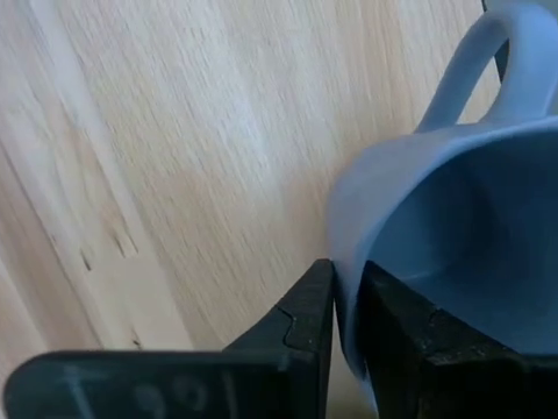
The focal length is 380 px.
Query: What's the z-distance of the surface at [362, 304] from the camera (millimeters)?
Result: 93 mm
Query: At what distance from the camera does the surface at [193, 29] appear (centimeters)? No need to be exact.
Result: 15 cm
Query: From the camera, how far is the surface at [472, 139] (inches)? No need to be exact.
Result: 3 in
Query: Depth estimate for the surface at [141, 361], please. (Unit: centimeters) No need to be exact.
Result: 4 cm
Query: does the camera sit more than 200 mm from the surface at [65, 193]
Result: yes
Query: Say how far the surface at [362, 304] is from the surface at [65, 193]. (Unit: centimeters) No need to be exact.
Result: 26 cm
